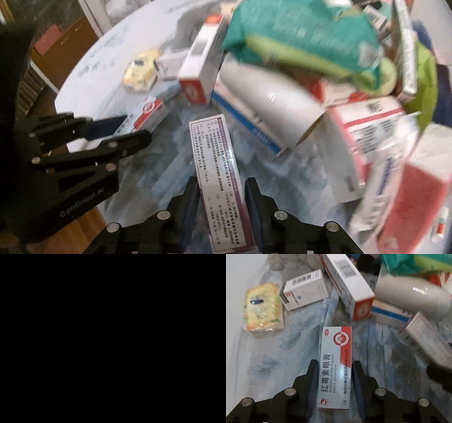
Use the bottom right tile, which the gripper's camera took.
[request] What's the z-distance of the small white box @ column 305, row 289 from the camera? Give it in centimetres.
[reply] Approximately 18.0 cm.
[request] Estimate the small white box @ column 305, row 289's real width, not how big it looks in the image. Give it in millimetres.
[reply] I'd say 41 mm.
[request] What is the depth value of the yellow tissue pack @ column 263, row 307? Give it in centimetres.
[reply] I'd estimate 18.8 cm.
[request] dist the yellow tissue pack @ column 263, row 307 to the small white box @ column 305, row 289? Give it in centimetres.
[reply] About 6.6 cm, straight-line.
